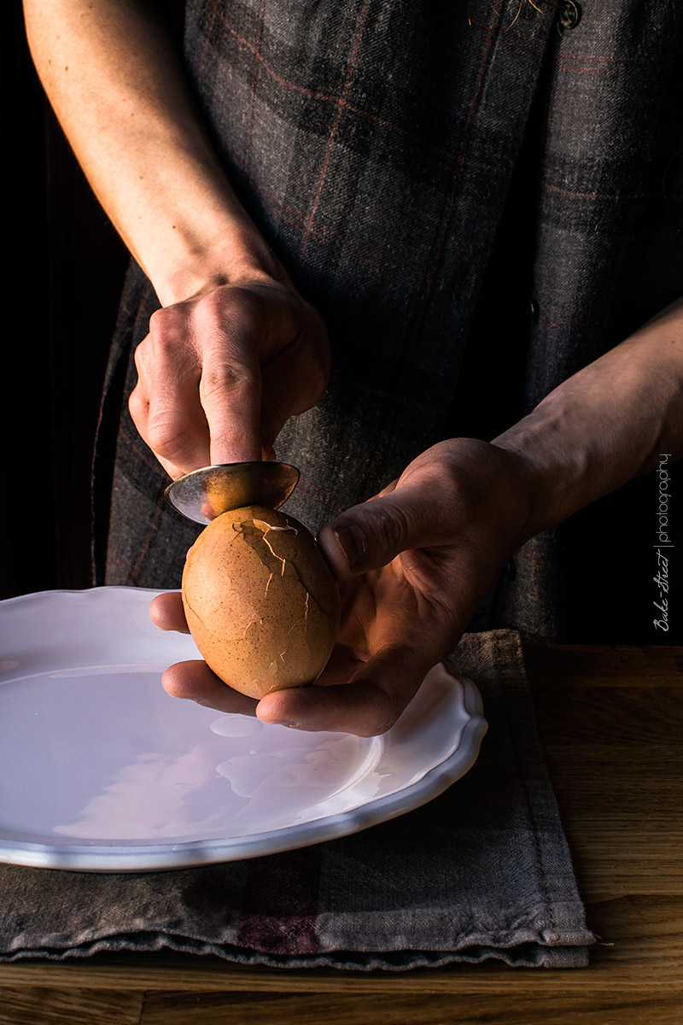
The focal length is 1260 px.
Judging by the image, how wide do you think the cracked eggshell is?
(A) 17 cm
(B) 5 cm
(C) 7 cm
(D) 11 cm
B

